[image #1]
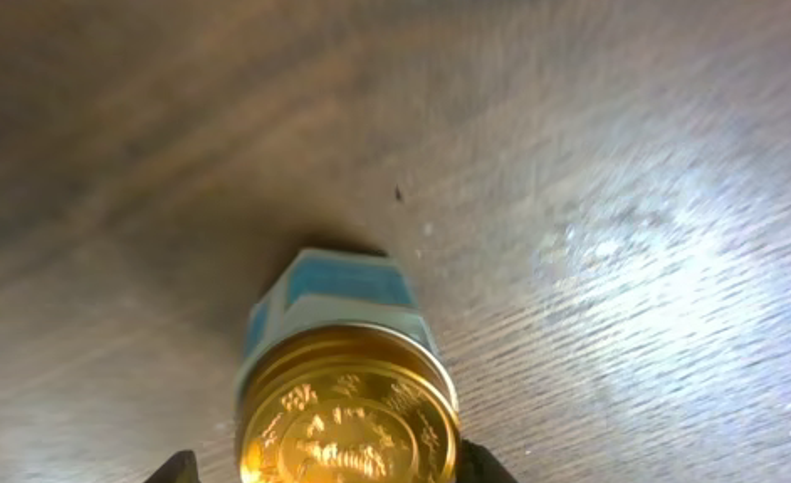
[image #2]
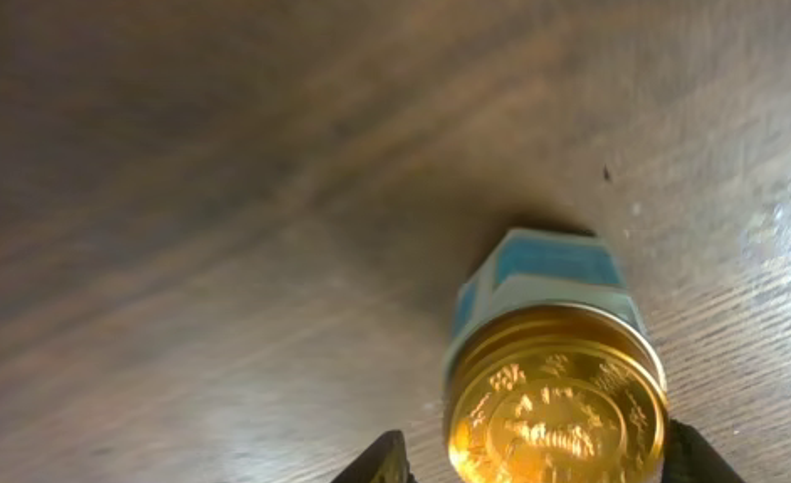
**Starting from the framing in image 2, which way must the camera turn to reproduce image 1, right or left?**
Right.

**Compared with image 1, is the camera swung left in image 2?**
Yes.

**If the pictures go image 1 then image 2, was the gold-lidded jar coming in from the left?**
Yes.

